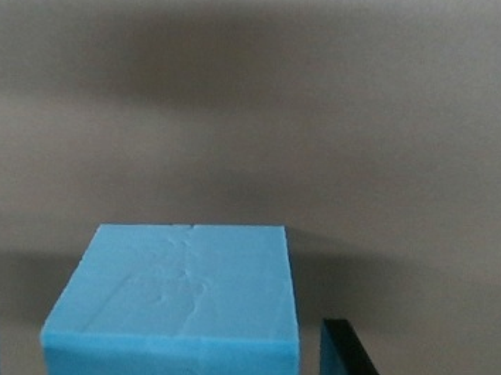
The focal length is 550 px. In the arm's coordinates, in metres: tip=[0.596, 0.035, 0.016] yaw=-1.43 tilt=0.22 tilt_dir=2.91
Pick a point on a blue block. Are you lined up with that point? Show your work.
Blue block: at (170, 334)
Where the gripper would land: (161, 329)
Offset right in the image ≈ 0.007 m
Offset up in the image ≈ 0.018 m
Image right, in the arm's axes = (cos(yaw), sin(yaw)) = (cos(-1.43), sin(-1.43)) = (0.140, -0.990)
Image up, in the arm's axes = (-sin(yaw), cos(yaw)) = (0.990, 0.140)
Move = offset right × image right + offset up × image up = 0.007 × (0.140, -0.990) + 0.018 × (0.990, 0.140) = (0.019, -0.004) m
New position = tip + move = (0.596, 0.035) + (0.019, -0.004) = (0.615, 0.031) m
Distance to move = √(0.019² + (-0.004)²) = 0.019 m
Lined up (within 0.02 m)? 0.019 < 0.02, so yes
